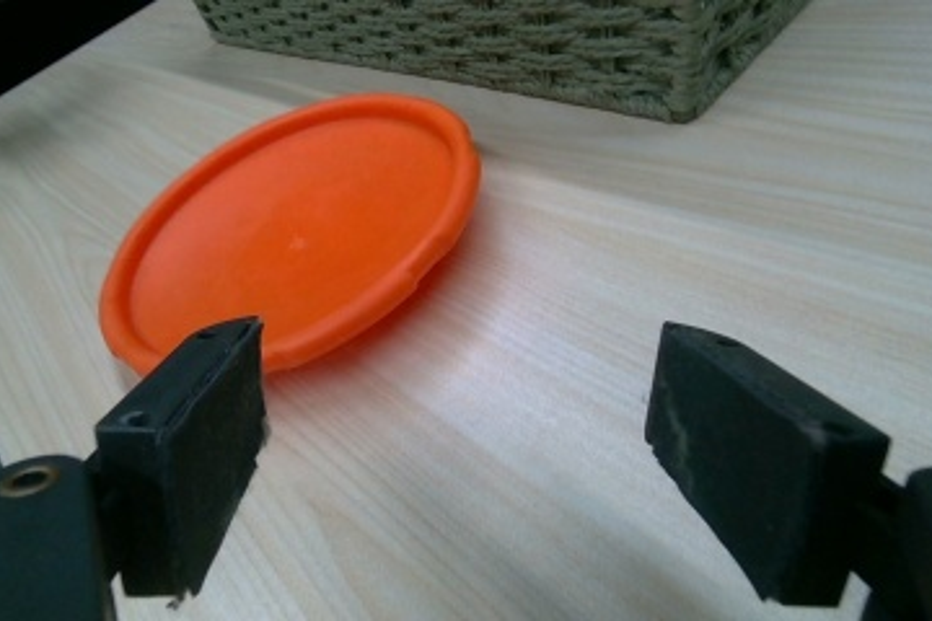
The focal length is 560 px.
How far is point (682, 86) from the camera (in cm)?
19.0
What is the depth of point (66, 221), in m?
0.316
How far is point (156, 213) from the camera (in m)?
0.241
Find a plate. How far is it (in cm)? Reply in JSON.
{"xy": [293, 234], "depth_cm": 22.2}
